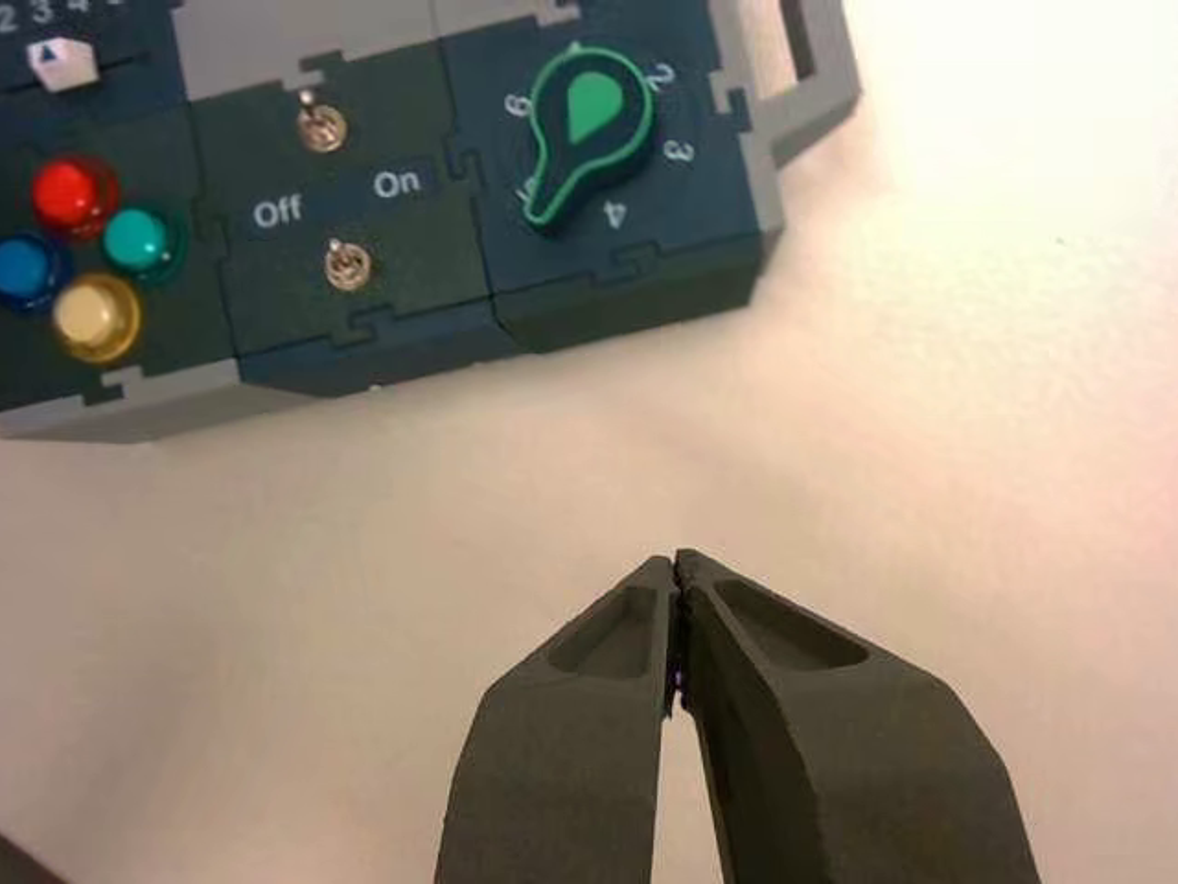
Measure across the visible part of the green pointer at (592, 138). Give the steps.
Real size: about 4.0 cm
Edge pixels: (534, 135), (650, 141)
Apparent size = sqrt((650 - 534)^2 + (141 - 135)^2) = 116 px
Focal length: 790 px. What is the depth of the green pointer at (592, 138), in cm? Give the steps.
Depth = focal length * real size / apparent size = 790 * 4.0 / 116 = 27.2 cm
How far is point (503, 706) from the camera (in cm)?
7.9
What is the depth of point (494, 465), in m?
0.370
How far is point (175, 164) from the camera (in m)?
0.295
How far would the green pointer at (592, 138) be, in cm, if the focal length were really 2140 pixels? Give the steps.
Depth = focal length * real size / apparent size = 2140 * 4.0 / 116 = 73.8 cm
